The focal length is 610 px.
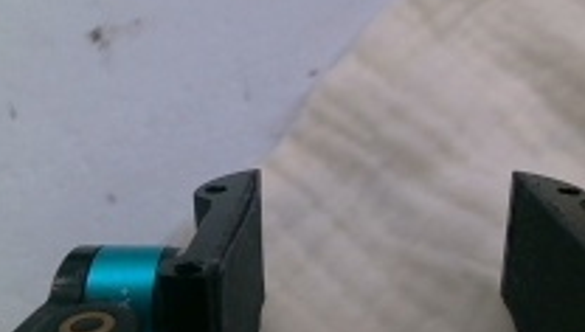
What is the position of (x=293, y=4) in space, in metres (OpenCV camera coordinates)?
(0.001, -0.042, 0.160)

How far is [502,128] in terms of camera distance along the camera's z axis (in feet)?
0.458

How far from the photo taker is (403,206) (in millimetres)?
133

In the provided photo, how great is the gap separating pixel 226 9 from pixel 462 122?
0.216 feet

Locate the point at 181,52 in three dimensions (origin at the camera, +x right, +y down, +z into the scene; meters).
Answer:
(-0.027, -0.027, 0.151)

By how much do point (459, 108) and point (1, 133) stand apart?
0.105 m

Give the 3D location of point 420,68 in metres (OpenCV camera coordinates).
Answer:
(0.032, -0.024, 0.152)

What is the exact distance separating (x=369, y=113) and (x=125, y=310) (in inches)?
3.44

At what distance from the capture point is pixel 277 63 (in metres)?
0.151

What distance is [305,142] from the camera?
0.141m

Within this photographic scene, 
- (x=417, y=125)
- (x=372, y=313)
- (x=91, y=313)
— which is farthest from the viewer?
(x=417, y=125)

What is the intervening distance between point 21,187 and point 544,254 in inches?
4.12

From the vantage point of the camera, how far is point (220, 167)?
5.37 inches

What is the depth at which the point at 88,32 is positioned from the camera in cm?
15.3

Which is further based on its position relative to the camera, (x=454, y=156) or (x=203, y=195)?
(x=454, y=156)

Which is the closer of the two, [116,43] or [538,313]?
[538,313]

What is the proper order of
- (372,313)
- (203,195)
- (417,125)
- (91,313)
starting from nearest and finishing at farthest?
(91,313) → (203,195) → (372,313) → (417,125)

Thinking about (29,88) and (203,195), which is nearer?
(203,195)

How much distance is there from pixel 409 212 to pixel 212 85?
5.5 cm

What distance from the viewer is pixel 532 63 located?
0.499ft

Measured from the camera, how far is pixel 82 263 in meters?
0.082

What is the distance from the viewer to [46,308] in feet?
0.254

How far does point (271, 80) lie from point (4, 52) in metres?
0.063
